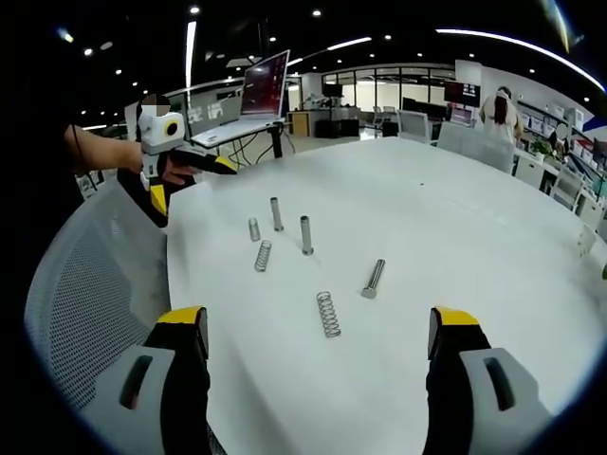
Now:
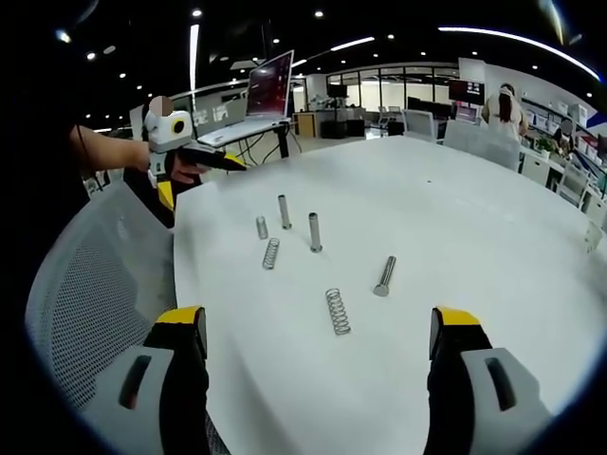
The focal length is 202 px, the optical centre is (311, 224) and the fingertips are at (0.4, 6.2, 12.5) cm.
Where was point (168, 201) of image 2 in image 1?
[160, 205]
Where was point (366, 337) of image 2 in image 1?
[357, 340]
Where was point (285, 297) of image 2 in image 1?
[277, 299]
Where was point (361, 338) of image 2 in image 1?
[352, 341]
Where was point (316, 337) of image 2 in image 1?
[309, 340]
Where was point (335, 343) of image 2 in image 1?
[327, 345]
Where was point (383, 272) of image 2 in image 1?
[371, 275]
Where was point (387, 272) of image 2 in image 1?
[375, 275]
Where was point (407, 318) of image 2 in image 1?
[396, 320]
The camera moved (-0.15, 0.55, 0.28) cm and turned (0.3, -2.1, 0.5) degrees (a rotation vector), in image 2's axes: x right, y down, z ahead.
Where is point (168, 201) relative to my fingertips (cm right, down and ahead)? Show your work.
Match in image 1: (160, 205)
Lens distortion: too large to triangulate
Estimated depth: about 23.2 cm
Right of the camera: about -20.4 cm
Down from the camera: about -3.2 cm
From the fingertips = (right, down, depth) - fingertips = (-20.4, -3.2, 23.2) - (0.4, 6.2, 12.5) = (-20.8, -9.4, 10.7) cm
If I closed now, would that point be between the fingertips? no
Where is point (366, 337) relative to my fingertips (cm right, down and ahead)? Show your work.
Match in image 1: (357, 340)
Lens distortion: too large to triangulate
Estimated depth: about 16.6 cm
Right of the camera: about 5.2 cm
Down from the camera: about 10.9 cm
From the fingertips = (right, down, depth) - fingertips = (5.2, 10.9, 16.6) - (0.4, 6.2, 12.5) = (4.8, 4.7, 4.1) cm
If I closed now, would that point be between the fingertips? no
